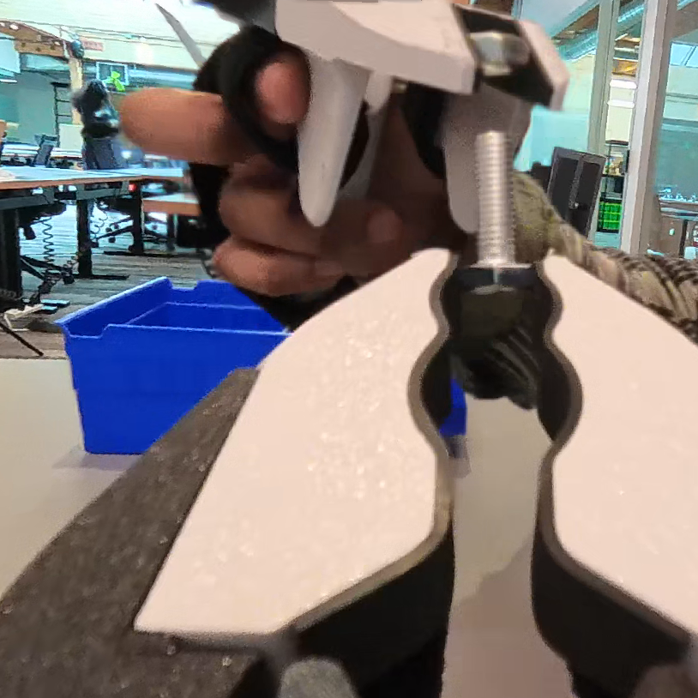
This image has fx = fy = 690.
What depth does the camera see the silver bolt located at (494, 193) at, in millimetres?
125
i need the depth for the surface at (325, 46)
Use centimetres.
15.0
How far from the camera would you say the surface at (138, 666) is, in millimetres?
67
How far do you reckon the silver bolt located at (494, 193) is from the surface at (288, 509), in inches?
2.9
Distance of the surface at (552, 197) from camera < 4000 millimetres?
Yes
